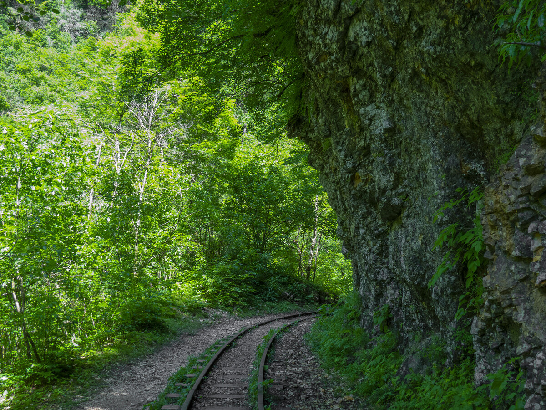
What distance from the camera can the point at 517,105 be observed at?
368 centimetres

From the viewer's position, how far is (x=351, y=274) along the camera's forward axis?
25.0 m

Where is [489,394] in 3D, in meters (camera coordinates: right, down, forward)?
(2.29, 2.00, 3.51)

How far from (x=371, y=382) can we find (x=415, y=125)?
4.40 m

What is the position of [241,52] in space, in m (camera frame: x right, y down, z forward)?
(-0.77, -3.71, 8.10)

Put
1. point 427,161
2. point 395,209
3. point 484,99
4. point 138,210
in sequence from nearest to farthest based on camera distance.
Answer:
1. point 484,99
2. point 427,161
3. point 395,209
4. point 138,210

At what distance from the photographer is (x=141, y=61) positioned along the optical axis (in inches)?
349

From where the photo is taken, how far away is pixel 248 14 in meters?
7.13

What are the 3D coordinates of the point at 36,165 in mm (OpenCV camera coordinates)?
(-4934, -821, 6941)

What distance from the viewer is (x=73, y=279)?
7.17 meters

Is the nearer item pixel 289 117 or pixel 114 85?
pixel 289 117

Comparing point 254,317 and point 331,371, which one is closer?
point 331,371

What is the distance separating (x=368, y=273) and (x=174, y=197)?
29.7 feet

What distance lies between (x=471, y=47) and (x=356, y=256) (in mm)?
5775

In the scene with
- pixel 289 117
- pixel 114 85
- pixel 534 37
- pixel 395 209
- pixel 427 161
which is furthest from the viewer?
pixel 114 85

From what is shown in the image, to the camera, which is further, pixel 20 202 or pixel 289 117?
pixel 289 117

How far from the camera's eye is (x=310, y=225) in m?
20.9

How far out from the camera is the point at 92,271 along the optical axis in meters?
7.83

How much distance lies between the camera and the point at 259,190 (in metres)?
20.0

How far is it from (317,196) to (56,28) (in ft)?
106

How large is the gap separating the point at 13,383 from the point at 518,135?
8.85 meters

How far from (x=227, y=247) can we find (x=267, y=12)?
13372 millimetres

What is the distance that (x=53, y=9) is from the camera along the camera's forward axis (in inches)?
173
